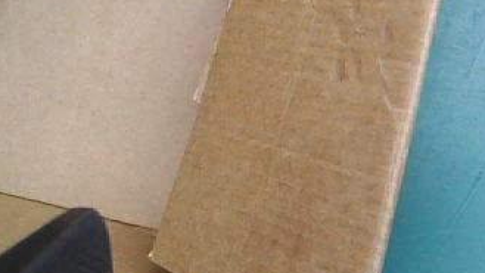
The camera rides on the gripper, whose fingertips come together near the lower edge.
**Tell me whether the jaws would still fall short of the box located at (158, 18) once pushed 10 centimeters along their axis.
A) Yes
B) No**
A)

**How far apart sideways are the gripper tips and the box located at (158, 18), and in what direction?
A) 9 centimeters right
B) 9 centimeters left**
B)

